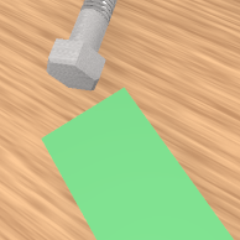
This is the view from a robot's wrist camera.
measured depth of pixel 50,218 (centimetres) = 21
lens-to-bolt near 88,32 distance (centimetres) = 24
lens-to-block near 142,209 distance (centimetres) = 16
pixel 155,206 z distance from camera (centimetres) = 16
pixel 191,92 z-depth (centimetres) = 23
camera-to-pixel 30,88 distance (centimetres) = 26
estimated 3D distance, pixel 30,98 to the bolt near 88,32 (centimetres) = 6
